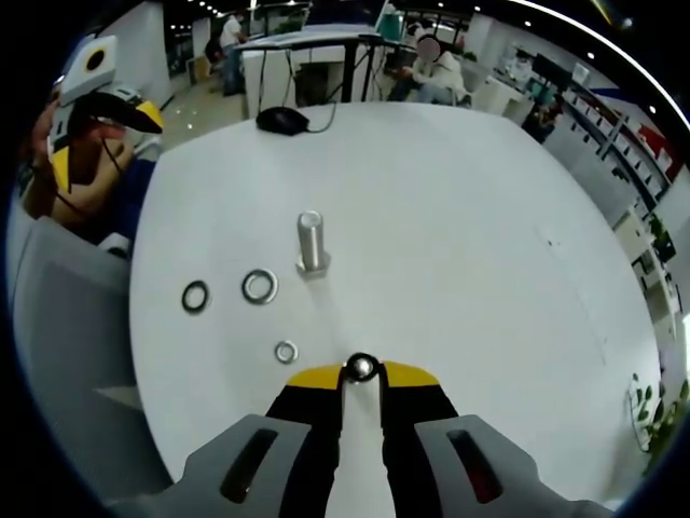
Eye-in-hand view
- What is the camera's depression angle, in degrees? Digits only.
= 59
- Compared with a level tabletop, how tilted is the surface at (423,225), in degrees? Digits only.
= 0
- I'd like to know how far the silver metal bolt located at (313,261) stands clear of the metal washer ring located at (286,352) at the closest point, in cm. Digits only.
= 6
